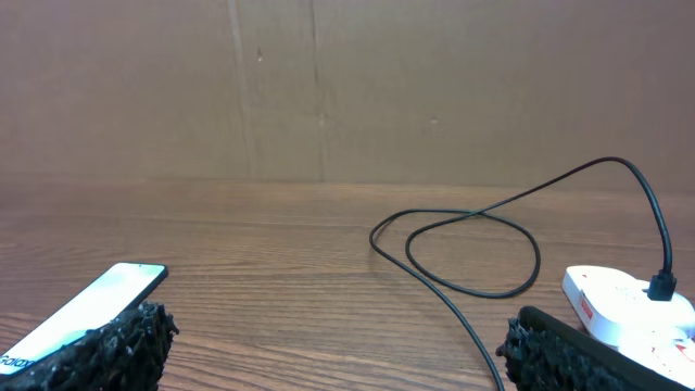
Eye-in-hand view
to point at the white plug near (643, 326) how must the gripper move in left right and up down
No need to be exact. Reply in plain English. The planar move that aligns the end effector with the white plug near (643, 326) is 220mm to the right and 125mm down.
